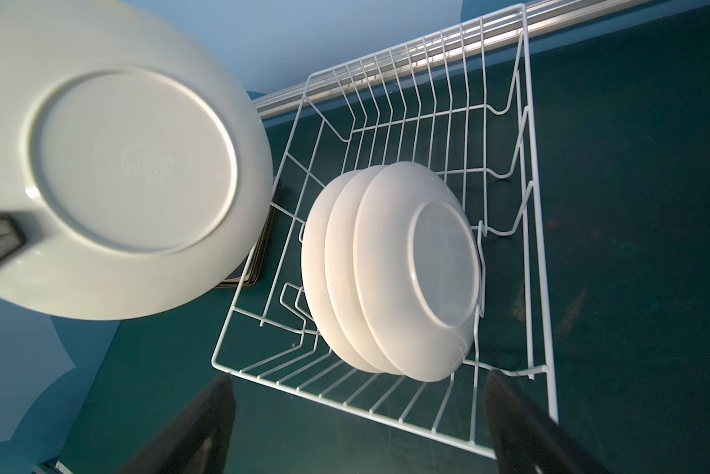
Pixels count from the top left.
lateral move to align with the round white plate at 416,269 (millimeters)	55 right
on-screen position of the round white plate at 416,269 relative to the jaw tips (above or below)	above
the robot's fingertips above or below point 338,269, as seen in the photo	below
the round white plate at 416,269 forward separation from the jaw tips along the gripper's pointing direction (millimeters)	133
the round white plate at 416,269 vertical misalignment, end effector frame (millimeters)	51 down
